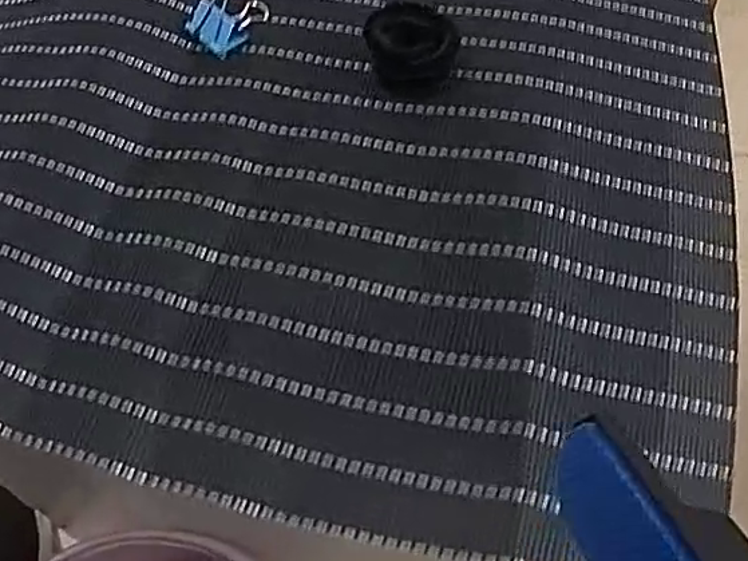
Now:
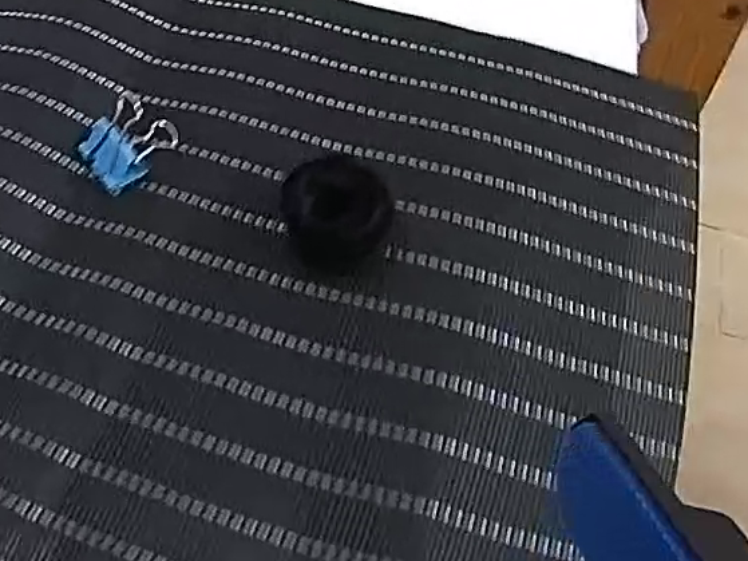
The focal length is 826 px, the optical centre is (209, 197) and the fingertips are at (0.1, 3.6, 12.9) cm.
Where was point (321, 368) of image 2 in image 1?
[418, 162]
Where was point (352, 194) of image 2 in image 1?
[424, 29]
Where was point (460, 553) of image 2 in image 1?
[565, 291]
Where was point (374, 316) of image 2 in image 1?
[455, 120]
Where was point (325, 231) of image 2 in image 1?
[405, 56]
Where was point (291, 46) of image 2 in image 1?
out of view
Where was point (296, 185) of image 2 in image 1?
[375, 27]
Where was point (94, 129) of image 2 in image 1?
[196, 12]
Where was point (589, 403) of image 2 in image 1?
[649, 172]
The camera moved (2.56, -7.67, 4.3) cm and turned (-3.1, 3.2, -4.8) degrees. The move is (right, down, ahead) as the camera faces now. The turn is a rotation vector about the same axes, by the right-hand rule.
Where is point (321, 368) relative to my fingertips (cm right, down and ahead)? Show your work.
Same point in image 1: (418, 162)
Lens distortion: small
Corrected for the turn = (418, 162) rotated by (3.1, -3.2, 4.8) degrees = (374, 133)
Disparity in y = 133 − 368 = -235 px
Pixels from centre = 133 − 197 = -64 px
Depth = (focal length × move down − pixels from centre × move ahead) / disparity = (826 × (-7.67) − (-64) × 4.3) / (-235) = (-6335.42 − (-275.2)) / (-235) = -6060.22 / (-235) = 25.8 cm
Right of the camera ≈ 3.6 cm
Down from the camera ≈ 5.5 cm
From the fingertips = (right, down, depth) − fingertips = (3.6, 5.5, 25.8) − (0.1, 3.6, 12.9) = (3.5, 1.9, 12.9) cm
Between the fingers? no
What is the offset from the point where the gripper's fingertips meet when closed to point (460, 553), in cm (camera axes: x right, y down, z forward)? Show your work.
Same point in image 1: (565, 291)
Lens distortion: too large to triangulate
Estimated depth ≈ 21.4 cm
Right of the camera ≈ 7.2 cm
Down from the camera ≈ 10.2 cm
From the fingertips = (right, down, depth) − fingertips = (7.2, 10.2, 21.4) − (0.1, 3.6, 12.9) = (7.1, 6.6, 8.5) cm
Between the fingers? no
